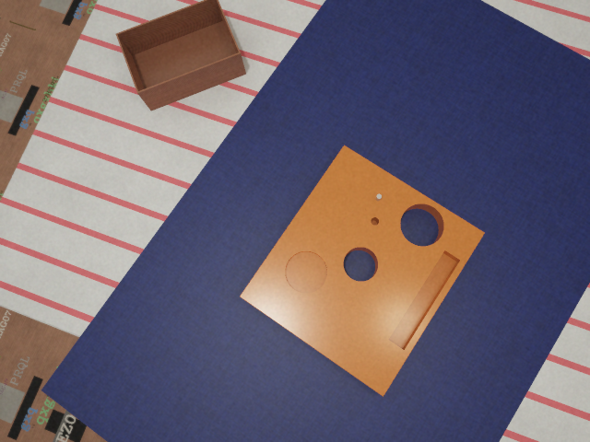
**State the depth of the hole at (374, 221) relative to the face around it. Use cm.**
1.6 centimeters

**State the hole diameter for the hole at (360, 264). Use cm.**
3.8 centimeters

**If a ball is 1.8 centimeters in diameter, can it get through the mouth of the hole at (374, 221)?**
nope

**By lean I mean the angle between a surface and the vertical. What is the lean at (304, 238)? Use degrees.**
90 deg

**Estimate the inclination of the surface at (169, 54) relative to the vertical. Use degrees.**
90 deg

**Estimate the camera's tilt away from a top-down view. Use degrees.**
12 deg

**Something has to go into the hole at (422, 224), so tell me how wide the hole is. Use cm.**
4.8 centimeters

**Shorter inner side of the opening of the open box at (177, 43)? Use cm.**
7.7 centimeters

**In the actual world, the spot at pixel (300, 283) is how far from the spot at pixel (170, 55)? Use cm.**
32.9 centimeters

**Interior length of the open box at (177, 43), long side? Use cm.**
12.2 centimeters

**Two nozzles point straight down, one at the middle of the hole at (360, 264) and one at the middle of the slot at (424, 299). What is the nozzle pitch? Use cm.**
7.7 centimeters

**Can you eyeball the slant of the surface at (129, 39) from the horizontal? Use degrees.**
90 deg

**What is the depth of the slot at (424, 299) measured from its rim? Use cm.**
1.4 centimeters

